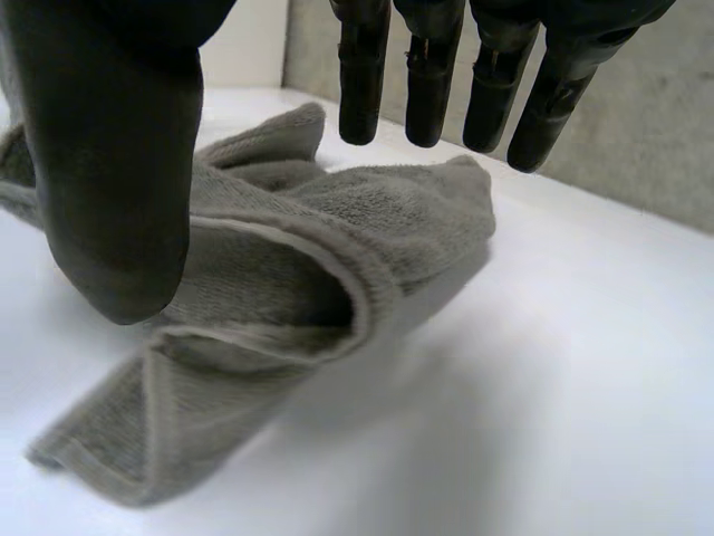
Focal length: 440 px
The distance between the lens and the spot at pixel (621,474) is 219 mm.
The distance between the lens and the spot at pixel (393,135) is 717 mm.
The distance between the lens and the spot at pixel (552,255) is 414 mm.
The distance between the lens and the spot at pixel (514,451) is 221 mm.
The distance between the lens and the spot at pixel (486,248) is 403 mm.
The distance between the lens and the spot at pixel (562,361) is 288 mm.
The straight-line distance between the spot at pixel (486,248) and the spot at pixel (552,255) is 67 mm.
